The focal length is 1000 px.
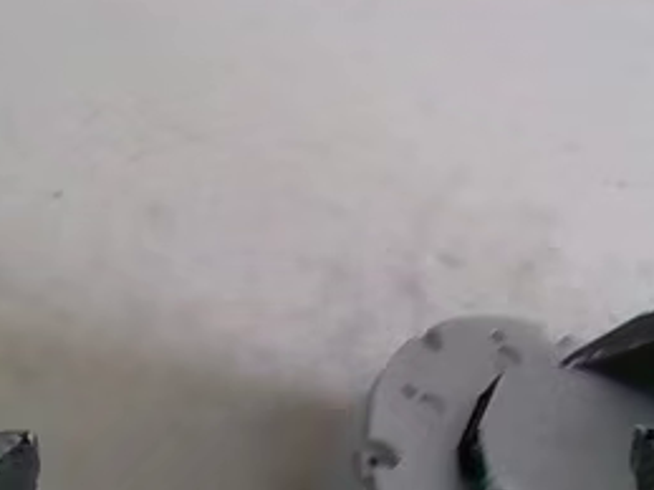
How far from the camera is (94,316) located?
194mm

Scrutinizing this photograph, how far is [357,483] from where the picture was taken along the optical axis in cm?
15.8

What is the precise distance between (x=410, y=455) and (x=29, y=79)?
0.482 ft

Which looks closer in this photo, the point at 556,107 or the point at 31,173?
the point at 31,173

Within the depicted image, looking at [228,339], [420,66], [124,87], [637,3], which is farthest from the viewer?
[637,3]

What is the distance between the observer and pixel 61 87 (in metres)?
0.256

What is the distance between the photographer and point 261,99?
0.295 metres

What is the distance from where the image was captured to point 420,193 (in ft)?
0.962

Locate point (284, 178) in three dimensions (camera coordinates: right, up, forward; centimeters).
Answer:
(-1.2, 1.7, 26.7)

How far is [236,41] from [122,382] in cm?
16.3

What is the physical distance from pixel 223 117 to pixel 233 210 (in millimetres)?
43

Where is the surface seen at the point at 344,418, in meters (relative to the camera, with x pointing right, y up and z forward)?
(0.003, -0.036, 0.203)

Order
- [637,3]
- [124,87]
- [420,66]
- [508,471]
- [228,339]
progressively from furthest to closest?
[637,3], [420,66], [124,87], [228,339], [508,471]

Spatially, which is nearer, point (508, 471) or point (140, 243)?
point (508, 471)

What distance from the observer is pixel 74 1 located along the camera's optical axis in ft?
0.971

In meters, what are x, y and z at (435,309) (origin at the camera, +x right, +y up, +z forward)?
(0.026, -0.016, 0.250)

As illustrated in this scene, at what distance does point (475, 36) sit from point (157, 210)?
22.3cm

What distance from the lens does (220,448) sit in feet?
0.593

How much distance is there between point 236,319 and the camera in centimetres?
21.3

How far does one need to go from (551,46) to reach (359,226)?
218 mm

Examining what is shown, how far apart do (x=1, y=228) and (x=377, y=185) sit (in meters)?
0.117

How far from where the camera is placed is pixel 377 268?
0.829 ft

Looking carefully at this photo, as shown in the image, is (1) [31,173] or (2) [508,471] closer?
(2) [508,471]
